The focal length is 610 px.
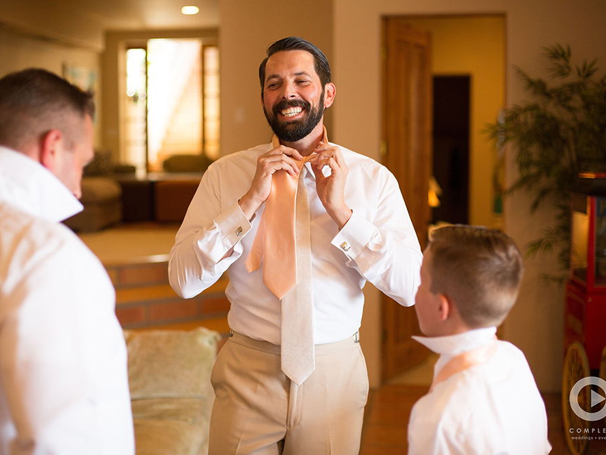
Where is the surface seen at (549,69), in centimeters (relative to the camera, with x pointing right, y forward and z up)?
(164, 411, 105)

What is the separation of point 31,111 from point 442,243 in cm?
77

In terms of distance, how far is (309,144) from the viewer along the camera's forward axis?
170cm

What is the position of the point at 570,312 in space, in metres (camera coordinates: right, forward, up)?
(1.56, 3.59, -0.49)

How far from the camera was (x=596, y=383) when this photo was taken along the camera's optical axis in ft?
10.3

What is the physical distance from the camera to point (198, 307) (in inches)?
182

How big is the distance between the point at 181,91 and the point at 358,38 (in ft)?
23.4

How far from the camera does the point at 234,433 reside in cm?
155

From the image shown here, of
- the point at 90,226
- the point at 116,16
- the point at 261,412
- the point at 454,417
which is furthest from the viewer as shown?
the point at 116,16

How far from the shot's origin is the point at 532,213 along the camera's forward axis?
165 inches

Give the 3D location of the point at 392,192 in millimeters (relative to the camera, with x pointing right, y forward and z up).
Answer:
(250, 1705, 97)

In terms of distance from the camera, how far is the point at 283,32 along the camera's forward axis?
533 centimetres

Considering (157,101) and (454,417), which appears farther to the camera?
(157,101)

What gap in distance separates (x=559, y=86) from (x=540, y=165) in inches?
21.7

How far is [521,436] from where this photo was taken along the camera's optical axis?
1080 mm

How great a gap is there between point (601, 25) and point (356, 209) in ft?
10.9

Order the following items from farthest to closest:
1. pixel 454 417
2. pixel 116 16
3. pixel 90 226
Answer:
pixel 116 16 > pixel 90 226 > pixel 454 417

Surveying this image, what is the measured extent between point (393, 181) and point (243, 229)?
1.53 feet

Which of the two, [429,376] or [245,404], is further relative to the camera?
[429,376]

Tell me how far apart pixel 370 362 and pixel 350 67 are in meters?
2.10

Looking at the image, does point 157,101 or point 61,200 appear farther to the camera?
point 157,101

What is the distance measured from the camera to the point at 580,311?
3435 millimetres

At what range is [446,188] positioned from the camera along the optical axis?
796 cm
